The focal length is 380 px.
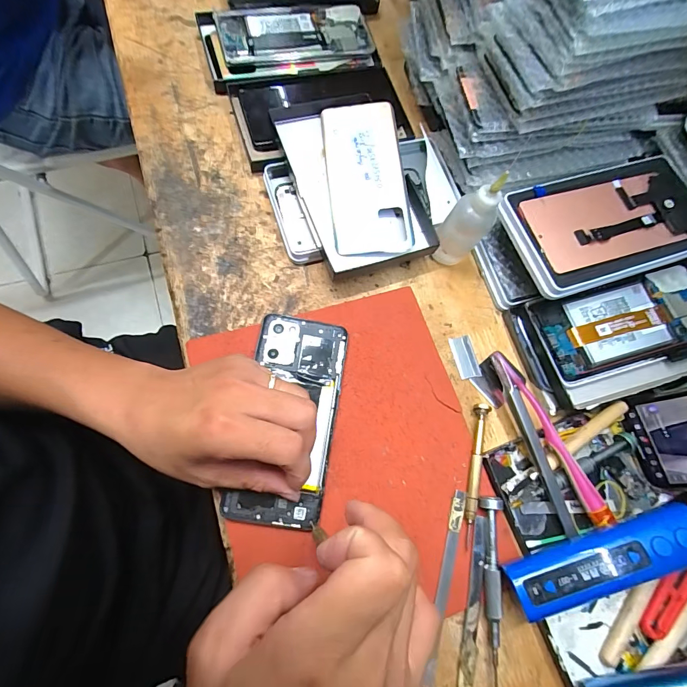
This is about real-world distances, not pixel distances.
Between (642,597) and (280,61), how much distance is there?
0.577 meters

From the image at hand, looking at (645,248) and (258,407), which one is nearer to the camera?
(258,407)

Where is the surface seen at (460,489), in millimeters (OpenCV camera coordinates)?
(94, 116, 303)

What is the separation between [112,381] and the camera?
0.860 feet

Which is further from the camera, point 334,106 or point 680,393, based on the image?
point 334,106

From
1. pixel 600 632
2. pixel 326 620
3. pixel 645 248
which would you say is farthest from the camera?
pixel 645 248

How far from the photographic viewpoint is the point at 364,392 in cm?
31.9

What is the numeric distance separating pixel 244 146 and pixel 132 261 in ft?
2.689

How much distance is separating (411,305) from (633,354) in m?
0.191

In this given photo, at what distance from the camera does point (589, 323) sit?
0.331 m

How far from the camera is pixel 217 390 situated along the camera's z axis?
0.793 ft

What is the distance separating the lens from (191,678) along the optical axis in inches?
6.44

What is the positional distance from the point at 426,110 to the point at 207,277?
286 millimetres

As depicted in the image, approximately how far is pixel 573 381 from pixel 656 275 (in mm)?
128

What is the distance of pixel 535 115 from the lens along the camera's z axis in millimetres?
298

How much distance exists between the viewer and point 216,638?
166 millimetres

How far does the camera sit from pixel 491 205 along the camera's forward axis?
0.293 meters

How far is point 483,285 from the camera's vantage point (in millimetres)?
366

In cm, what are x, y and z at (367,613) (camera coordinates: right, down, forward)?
(0.9, 10.5, 14.8)

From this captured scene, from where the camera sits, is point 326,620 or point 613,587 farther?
point 613,587

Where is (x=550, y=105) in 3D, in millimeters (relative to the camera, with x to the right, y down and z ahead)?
(158, -183, 291)

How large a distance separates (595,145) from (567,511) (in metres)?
0.329

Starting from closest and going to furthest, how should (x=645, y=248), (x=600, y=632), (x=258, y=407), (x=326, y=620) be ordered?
(x=326, y=620)
(x=258, y=407)
(x=600, y=632)
(x=645, y=248)
